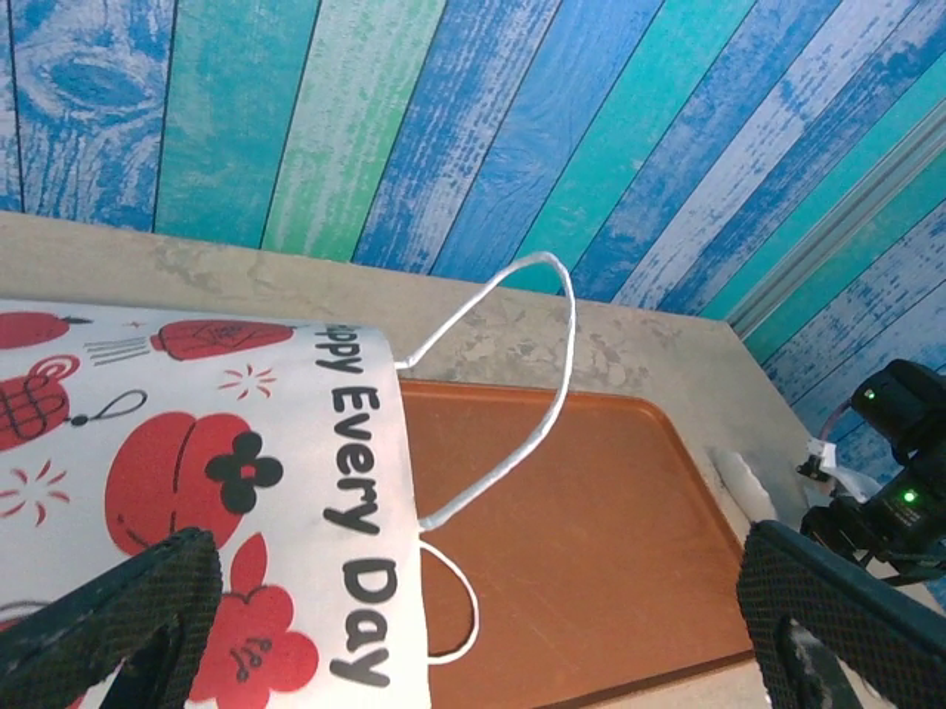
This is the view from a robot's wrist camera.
| the bag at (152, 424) distance along gripper axis | 107 mm |
| the brown tray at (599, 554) side relative to gripper (left/right) | right |
| gripper lateral delta to the bag | left: 121 mm |
| remaining end effector advance to the brown tray | 278 mm |
